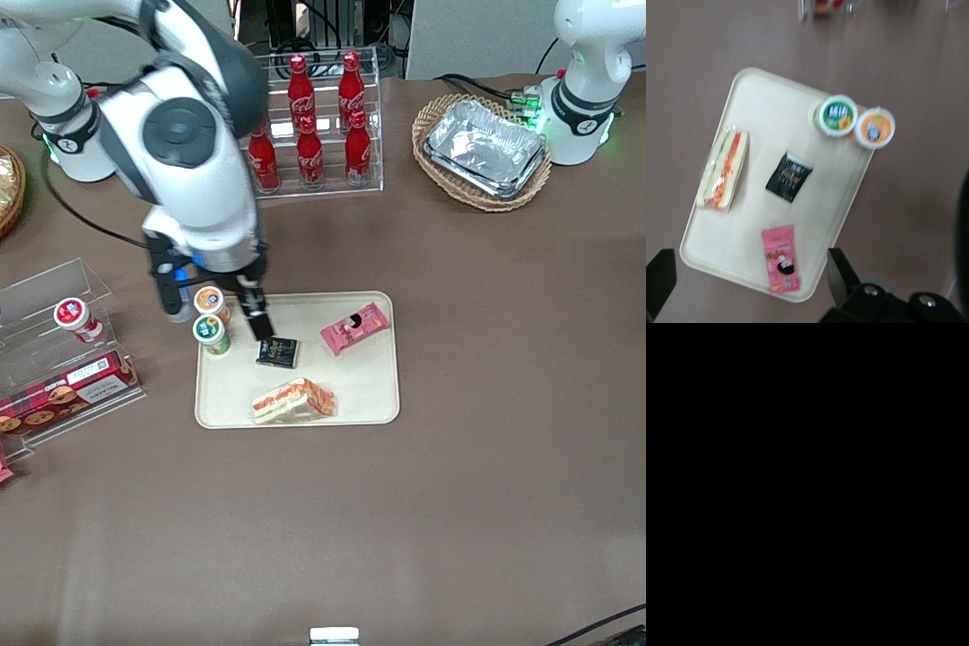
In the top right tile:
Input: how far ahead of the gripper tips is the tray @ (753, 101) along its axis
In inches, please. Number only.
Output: 12.1
